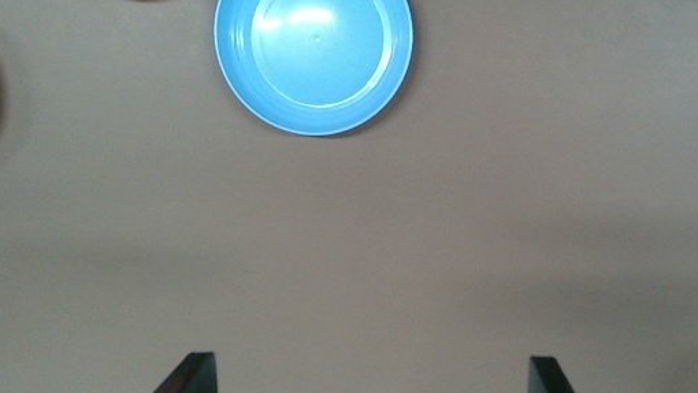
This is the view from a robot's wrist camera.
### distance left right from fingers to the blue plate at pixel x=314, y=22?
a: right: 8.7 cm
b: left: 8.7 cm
b

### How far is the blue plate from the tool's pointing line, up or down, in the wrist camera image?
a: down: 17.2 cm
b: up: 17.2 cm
b

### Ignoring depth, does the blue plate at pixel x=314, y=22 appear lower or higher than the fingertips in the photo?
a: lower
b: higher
b

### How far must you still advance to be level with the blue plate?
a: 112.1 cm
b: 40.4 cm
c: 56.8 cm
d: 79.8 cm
b

